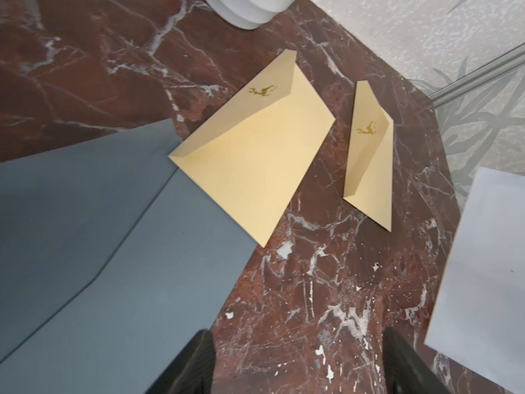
Question: Along the approach vector, what's the offset from the TCP to the grey envelope at (x=67, y=265)? Roughly is fine.
Answer: ~6 cm

Question: What lateral correction lines the TCP up with the bigger yellow envelope at (x=259, y=161)? Roughly is fine.
Answer: left 4 cm

Question: Depth of the bigger yellow envelope at (x=259, y=161) from the viewer? Roughly is fine.
Answer: ~27 cm

Question: My fingers vs the grey envelope at (x=67, y=265): how far apart, left to right? Roughly is fine.
Answer: left 14 cm

